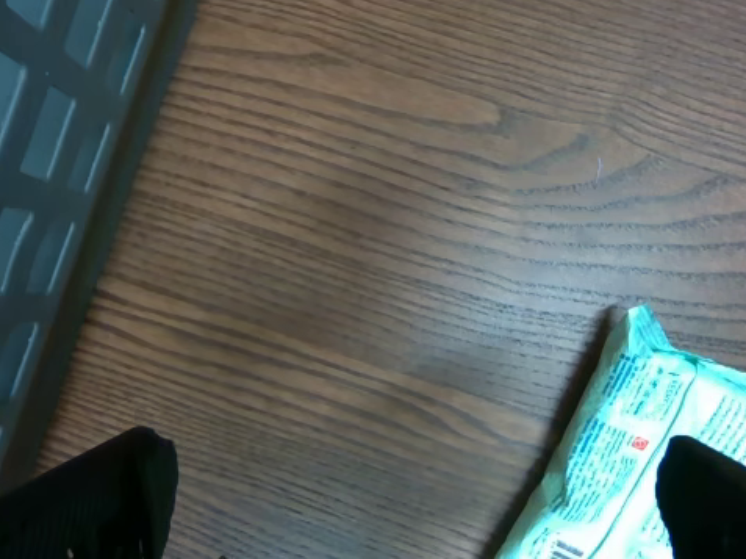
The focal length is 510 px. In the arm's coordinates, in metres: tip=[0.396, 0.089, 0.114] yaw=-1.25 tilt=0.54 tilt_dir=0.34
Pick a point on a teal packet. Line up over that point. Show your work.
Teal packet: at (662, 395)
Spot straight below the gripper: (412, 383)
Offset right in the image ≈ 0.091 m
Offset up in the image ≈ 0.000 m
Image right, in the arm's axes = (cos(yaw), sin(yaw)) = (cos(-1.25), sin(-1.25)) = (0.315, -0.949)
Image up, in the arm's axes = (-sin(yaw), cos(yaw)) = (0.949, 0.315)
Move = offset right × image right + offset up × image up = 0.091 × (0.315, -0.949) + 0.000 × (0.949, 0.315) = (0.029, -0.086) m
New position = tip + move = (0.396, 0.089) + (0.029, -0.086) = (0.425, 0.003) m
Length of the move = √(0.029² + (-0.086)²) = 0.091 m
Lined up to begin with (within 0.02 m)? 0.091 ≥ 0.02, so no
